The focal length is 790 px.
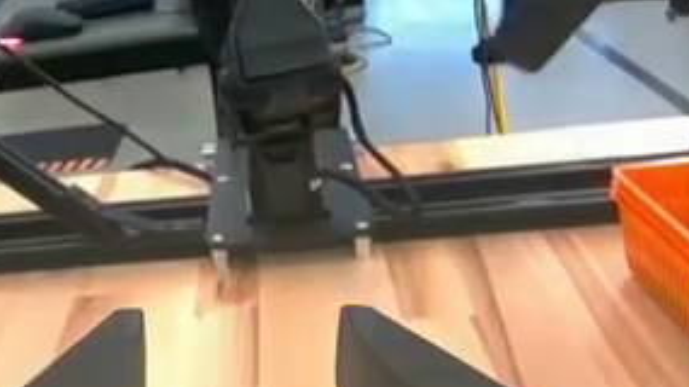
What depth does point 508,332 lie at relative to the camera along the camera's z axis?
51.1cm

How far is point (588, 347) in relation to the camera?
49.7 centimetres

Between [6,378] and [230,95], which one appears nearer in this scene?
[6,378]

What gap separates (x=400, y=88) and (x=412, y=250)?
2.757 meters

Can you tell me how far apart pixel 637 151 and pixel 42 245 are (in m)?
0.508

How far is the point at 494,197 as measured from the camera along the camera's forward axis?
25.68 inches

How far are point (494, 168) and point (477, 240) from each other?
93 millimetres

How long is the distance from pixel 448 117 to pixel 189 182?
2.321 metres

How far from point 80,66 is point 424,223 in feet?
1.957

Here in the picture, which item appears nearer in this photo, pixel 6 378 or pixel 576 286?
pixel 6 378

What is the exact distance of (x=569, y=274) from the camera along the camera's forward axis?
0.568m

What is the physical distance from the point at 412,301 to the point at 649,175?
0.544ft

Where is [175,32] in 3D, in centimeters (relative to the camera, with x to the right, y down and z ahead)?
(-22.3, -21.3, 101.9)

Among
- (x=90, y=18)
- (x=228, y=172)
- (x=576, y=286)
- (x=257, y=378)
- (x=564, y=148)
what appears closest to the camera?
(x=257, y=378)

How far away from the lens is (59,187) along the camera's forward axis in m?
0.576

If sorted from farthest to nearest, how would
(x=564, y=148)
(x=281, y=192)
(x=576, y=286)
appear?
1. (x=564, y=148)
2. (x=281, y=192)
3. (x=576, y=286)

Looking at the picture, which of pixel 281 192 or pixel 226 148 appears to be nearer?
pixel 281 192

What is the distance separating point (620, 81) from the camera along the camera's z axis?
340.4cm

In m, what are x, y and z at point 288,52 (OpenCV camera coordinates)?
(-0.040, -0.098, 0.551)

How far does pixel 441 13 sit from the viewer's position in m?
4.301

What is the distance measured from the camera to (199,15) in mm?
1011

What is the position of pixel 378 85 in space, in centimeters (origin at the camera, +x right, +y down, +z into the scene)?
(12.4, -44.7, 337.0)

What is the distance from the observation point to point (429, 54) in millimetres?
3678
